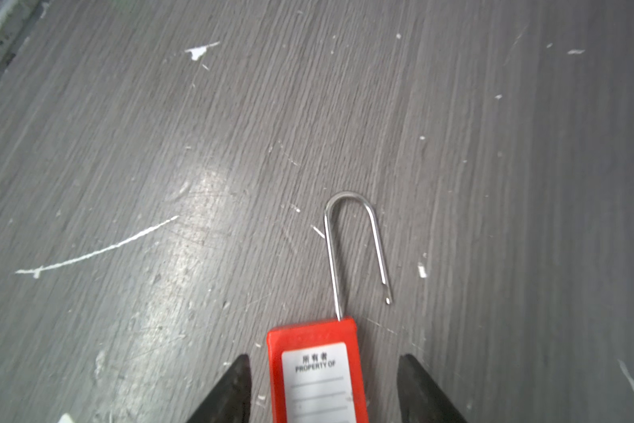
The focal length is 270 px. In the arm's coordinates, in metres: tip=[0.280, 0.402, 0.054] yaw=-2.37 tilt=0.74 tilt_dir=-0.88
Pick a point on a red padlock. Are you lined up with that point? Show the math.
Red padlock: at (318, 386)
Where the gripper would land if lowered straight down: (320, 352)
Gap right in the image ≈ -0.001 m
Gap up in the image ≈ -0.013 m
Image right, in the arm's axes = (cos(yaw), sin(yaw)) = (cos(-2.37), sin(-2.37)) = (-0.717, -0.697)
Image up, in the arm's axes = (-sin(yaw), cos(yaw)) = (0.697, -0.717)
Move = gap right × image right + gap up × image up = -0.001 × (-0.717, -0.697) + (-0.013) × (0.697, -0.717) = (-0.008, 0.010) m
Target = tip + move = (0.280, 0.402) + (-0.008, 0.010) = (0.272, 0.412) m
Distance to move = √((-0.008)² + 0.010²) = 0.013 m
Lined up (within 0.02 m)? 0.013 < 0.02, so yes
